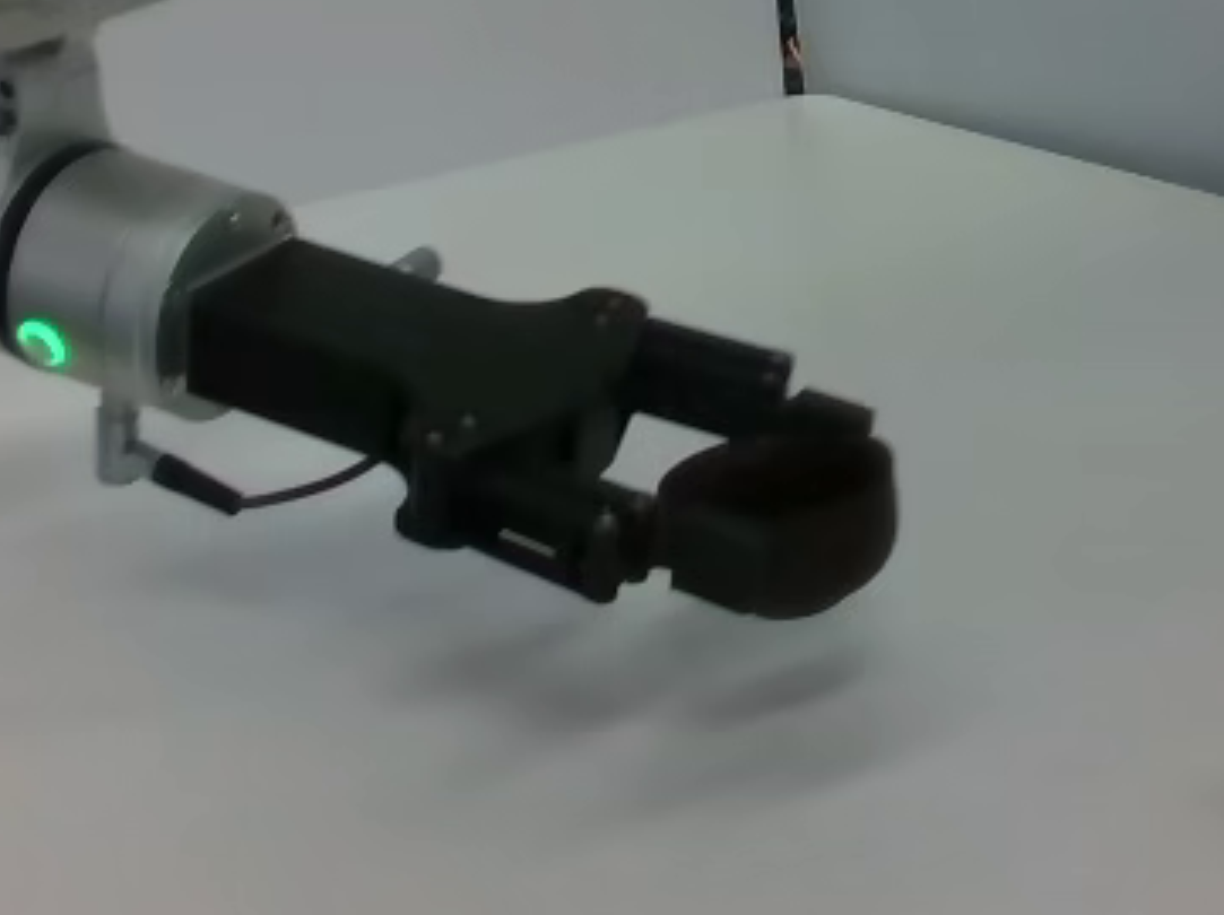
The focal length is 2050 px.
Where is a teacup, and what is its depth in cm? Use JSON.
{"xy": [778, 523], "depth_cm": 42.1}
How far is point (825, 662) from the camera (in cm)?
47.9
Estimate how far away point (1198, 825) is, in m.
0.402
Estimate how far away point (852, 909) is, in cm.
38.6
